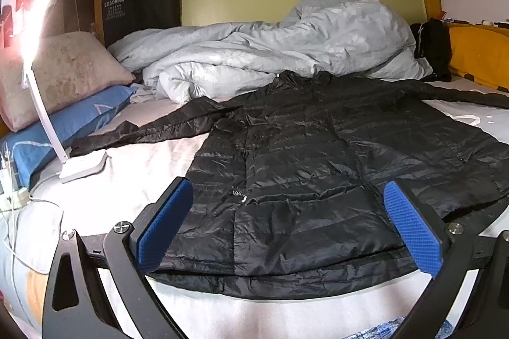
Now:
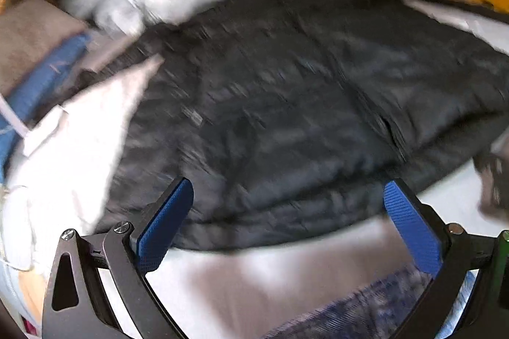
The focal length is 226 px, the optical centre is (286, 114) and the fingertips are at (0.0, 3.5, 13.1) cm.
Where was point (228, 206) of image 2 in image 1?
[269, 267]
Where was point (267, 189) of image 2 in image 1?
[300, 259]
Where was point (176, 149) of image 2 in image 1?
[229, 221]
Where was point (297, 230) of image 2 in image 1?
[318, 288]
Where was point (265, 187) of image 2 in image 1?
[299, 257]
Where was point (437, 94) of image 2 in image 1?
[437, 193]
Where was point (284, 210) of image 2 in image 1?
[311, 274]
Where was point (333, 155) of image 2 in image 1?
[351, 239]
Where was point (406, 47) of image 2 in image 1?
[420, 152]
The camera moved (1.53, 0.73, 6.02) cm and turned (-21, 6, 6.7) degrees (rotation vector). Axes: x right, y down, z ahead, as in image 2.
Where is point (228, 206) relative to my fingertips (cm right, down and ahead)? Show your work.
Same point in image 1: (269, 267)
Lens distortion: too large to triangulate
Estimated depth ≈ 13.4 cm
Right of the camera ≈ -3.7 cm
Down from the camera ≈ 5.9 cm
Offset = (right, down, depth) - fingertips = (-3.7, 5.9, 13.4) - (0.0, 3.5, 13.1) = (-3.7, 2.4, 0.3) cm
Between the fingers? no
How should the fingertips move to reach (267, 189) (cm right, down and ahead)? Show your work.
Same point in image 1: (300, 259)
Lens distortion: too large to triangulate
Estimated depth ≈ 13.8 cm
Right of the camera ≈ -1.2 cm
Down from the camera ≈ 4.8 cm
Offset = (right, down, depth) - fingertips = (-1.2, 4.8, 13.8) - (0.0, 3.5, 13.1) = (-1.2, 1.3, 0.7) cm
Between the fingers? maybe
